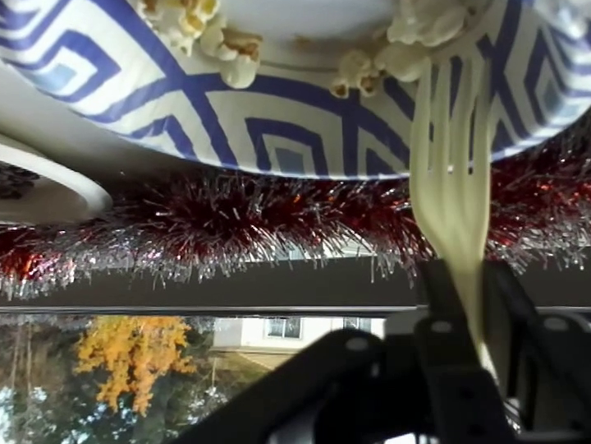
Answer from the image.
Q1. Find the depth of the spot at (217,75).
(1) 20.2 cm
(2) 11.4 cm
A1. 1

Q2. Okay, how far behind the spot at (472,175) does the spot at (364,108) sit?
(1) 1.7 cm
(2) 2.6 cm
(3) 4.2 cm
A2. 3

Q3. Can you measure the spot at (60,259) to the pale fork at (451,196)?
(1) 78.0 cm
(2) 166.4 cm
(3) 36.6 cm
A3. 3

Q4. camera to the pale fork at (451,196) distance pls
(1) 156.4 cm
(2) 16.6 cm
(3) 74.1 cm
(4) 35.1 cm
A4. 2

